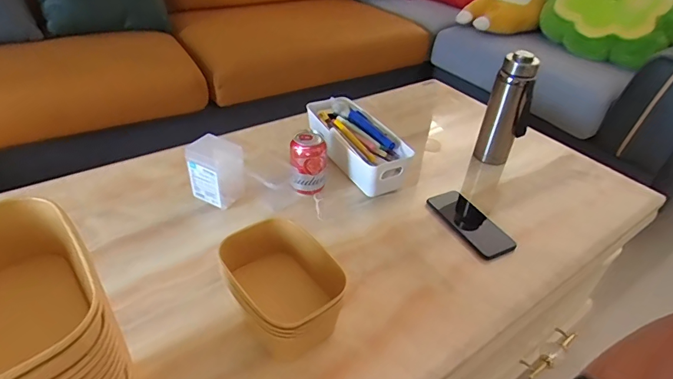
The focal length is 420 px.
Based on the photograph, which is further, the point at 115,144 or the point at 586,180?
the point at 115,144

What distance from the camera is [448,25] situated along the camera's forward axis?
68.23 inches

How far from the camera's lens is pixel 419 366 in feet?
1.733

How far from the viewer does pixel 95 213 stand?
720mm

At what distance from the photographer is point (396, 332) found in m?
0.563

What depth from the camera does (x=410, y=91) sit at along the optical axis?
113.3 centimetres

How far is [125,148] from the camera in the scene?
4.584ft

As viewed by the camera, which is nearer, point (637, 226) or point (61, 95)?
point (637, 226)

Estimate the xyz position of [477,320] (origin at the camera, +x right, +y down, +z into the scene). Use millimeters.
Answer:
(195, 181, 586)

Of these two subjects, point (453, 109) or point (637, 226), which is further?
point (453, 109)

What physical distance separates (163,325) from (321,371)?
214mm

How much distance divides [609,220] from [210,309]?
0.710 meters

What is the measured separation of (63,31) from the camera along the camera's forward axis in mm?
1348

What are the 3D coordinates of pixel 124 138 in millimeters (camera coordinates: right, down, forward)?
(-690, -167, 1387)

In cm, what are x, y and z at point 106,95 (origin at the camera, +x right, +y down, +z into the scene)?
(-69.9, -28.5, 129.8)

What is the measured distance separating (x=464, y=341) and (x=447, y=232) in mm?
203

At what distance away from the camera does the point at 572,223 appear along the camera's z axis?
765 millimetres

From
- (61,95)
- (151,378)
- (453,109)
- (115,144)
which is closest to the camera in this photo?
(151,378)

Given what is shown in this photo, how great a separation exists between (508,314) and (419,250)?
15.7 cm

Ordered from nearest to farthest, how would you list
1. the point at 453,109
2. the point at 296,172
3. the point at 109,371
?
the point at 109,371
the point at 296,172
the point at 453,109

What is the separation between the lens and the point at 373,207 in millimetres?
759

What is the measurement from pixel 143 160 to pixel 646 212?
967mm

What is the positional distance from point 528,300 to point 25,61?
56.23 inches
